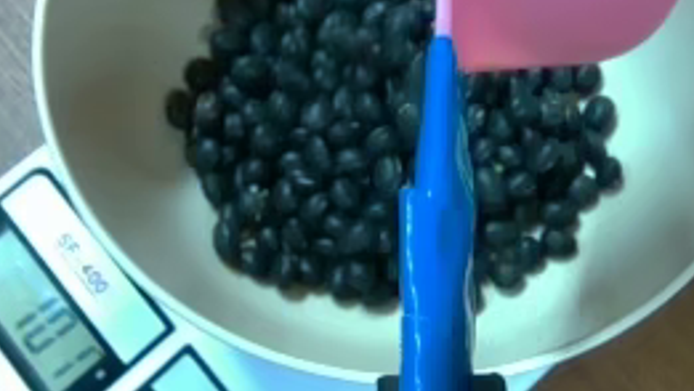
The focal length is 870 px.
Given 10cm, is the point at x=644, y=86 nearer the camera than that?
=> no
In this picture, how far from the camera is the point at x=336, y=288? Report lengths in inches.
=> 9.0
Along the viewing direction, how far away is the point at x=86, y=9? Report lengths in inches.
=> 8.4
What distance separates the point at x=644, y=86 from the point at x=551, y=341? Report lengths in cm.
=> 8.8
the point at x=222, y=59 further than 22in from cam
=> no
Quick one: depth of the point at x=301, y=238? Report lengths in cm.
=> 22.8
